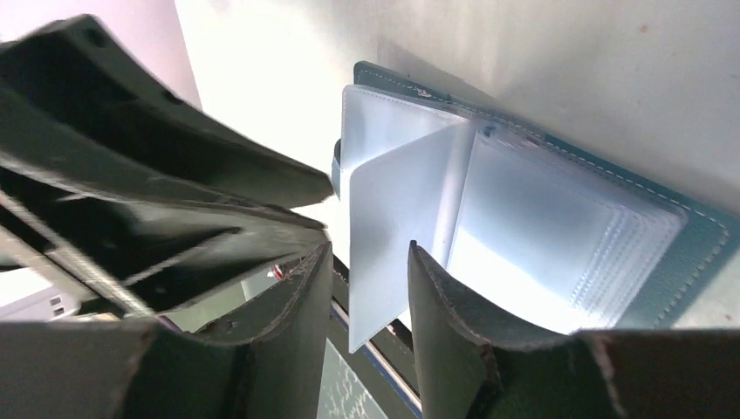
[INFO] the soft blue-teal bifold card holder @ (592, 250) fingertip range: 8.0 cm
